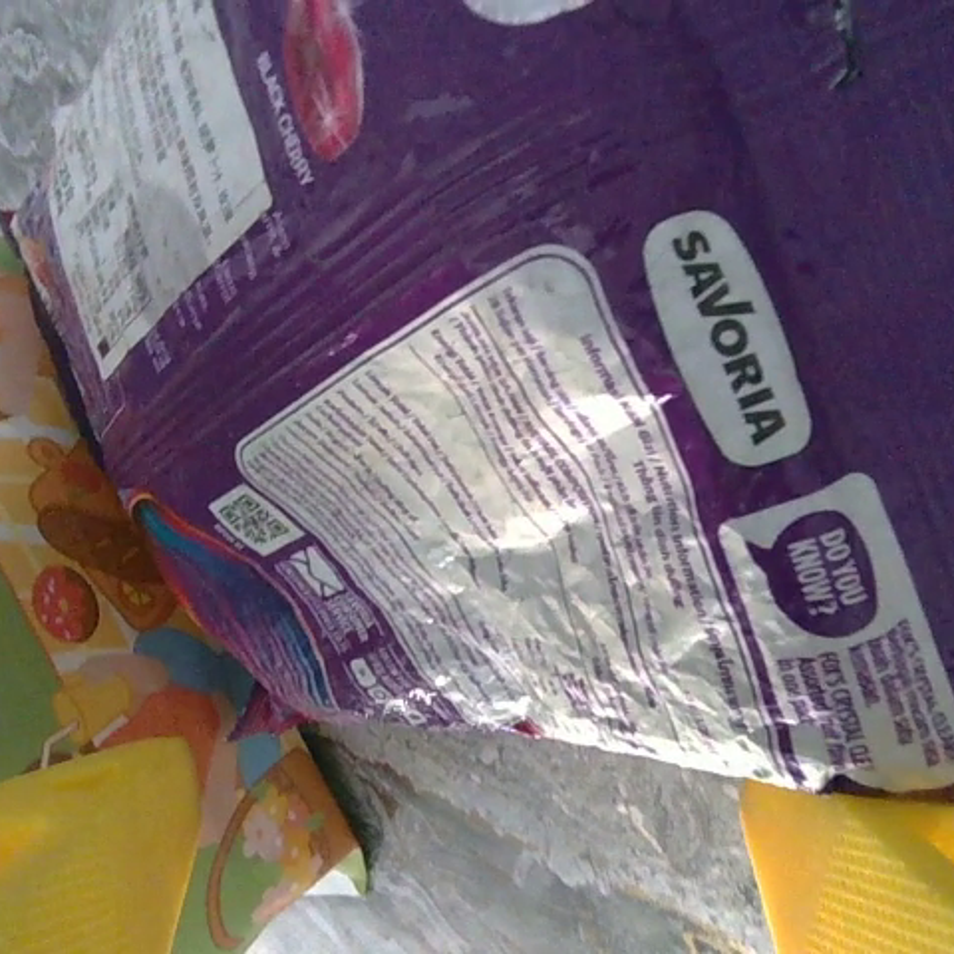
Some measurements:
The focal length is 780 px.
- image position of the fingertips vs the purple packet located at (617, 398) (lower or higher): lower
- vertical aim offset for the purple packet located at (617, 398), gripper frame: 0.048 metres up
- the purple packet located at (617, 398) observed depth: 0.071 metres
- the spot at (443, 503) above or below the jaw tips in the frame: above
